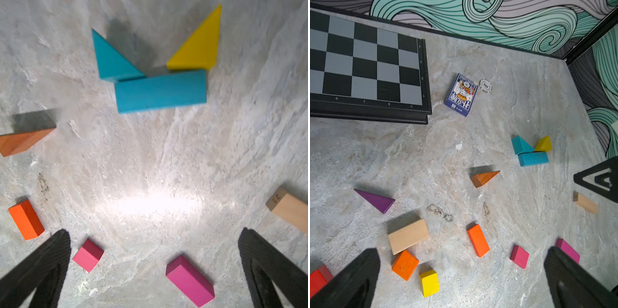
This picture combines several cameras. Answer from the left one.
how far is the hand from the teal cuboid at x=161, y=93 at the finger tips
Estimated at 5.0 inches.
